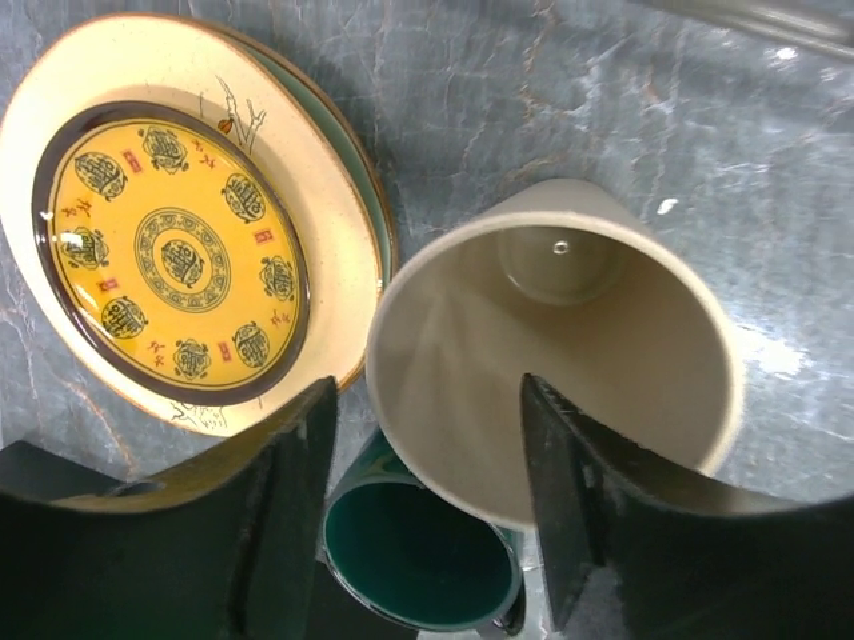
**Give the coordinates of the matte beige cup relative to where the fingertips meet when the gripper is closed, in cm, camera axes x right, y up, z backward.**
(5.7, 3.5, -9.5)

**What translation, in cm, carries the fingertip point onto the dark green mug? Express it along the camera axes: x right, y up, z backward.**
(0.0, -10.5, -11.3)

